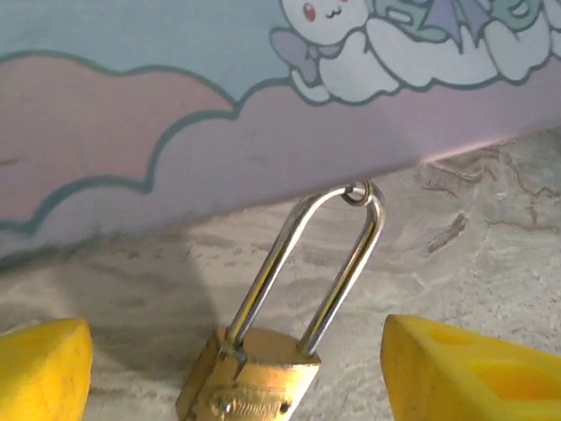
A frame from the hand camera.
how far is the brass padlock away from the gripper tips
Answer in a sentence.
The separation between the fingertips and the brass padlock measures 16 mm.

